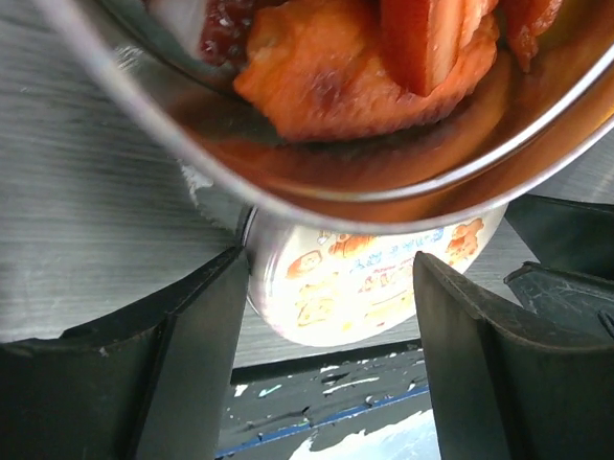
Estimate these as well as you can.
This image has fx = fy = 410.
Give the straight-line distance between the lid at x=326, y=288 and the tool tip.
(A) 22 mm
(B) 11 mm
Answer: A
